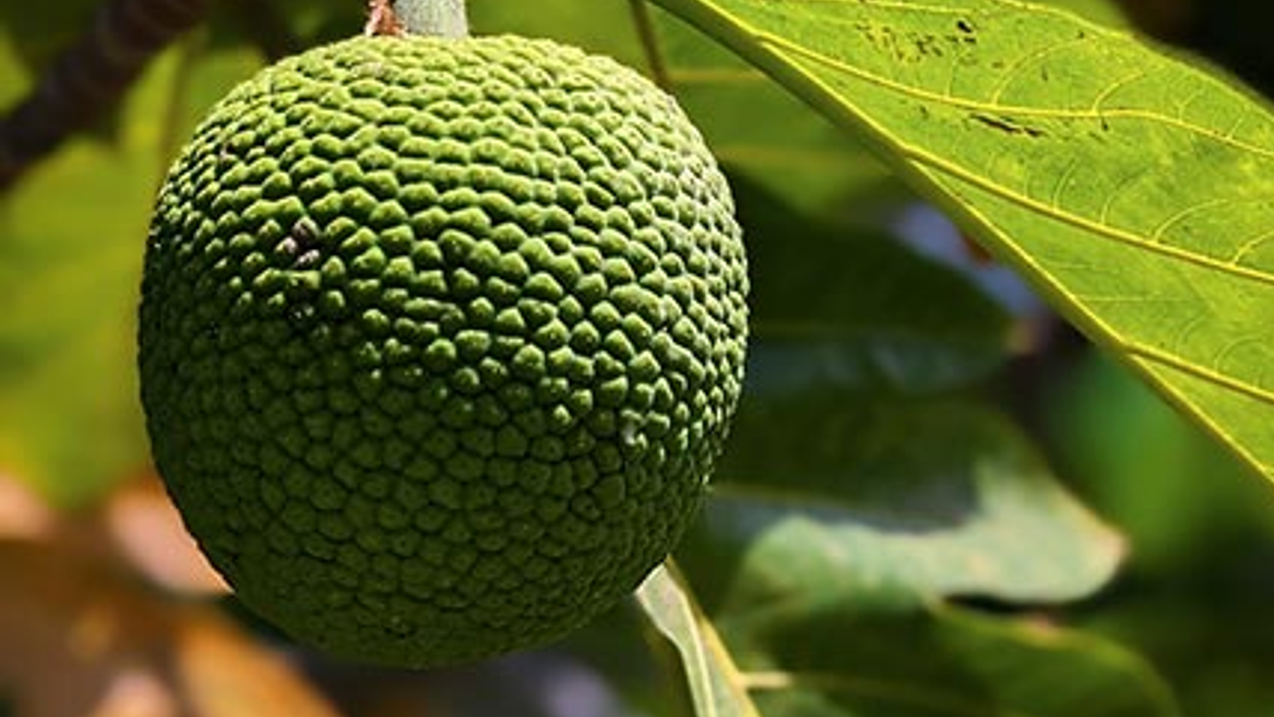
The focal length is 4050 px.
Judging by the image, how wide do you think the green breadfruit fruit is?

The green breadfruit fruit measures 0.129 meters across.

